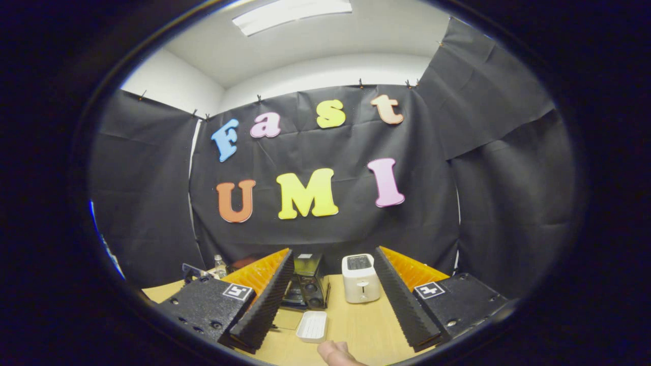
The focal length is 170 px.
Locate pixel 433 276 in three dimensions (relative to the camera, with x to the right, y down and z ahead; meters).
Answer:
(0.074, 0.071, 0.079)

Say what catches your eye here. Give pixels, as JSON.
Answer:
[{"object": "ceiling light panel", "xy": [292, 14]}]

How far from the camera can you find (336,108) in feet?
3.31

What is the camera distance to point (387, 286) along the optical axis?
10.0cm

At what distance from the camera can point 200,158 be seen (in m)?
1.00

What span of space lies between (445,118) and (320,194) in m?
0.94

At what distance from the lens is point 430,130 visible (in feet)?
2.80

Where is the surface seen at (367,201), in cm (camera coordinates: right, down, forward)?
(22.0, 8.8, 85.2)

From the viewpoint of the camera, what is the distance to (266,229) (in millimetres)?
896

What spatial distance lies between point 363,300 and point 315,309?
0.538 feet

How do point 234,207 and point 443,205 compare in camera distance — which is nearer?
point 443,205

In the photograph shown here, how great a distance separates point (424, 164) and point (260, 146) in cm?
105.9

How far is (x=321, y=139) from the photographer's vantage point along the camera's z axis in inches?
38.25

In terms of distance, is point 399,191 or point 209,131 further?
point 209,131

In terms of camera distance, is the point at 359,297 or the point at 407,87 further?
the point at 407,87

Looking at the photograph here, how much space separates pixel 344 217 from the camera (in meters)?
0.86

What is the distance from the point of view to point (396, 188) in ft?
2.74

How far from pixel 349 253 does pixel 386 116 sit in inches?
38.57
